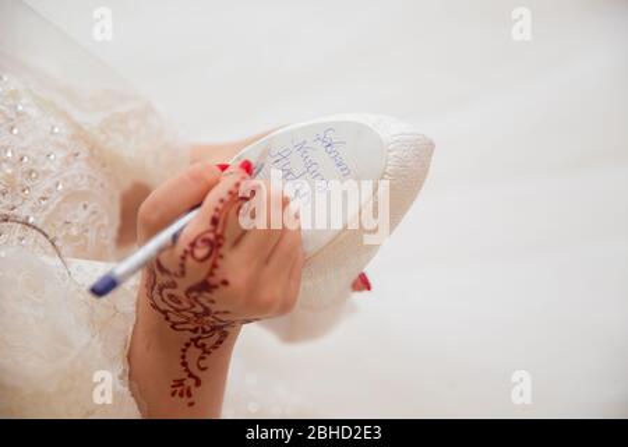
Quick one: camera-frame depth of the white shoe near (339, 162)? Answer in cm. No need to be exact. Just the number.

58

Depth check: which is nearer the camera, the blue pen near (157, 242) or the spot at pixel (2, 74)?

blue pen near (157, 242)

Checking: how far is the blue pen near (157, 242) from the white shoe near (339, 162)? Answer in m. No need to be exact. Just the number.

0.15

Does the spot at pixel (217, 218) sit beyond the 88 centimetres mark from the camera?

No.

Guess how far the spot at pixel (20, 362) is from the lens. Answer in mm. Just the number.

559

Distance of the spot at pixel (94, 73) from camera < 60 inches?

Yes.

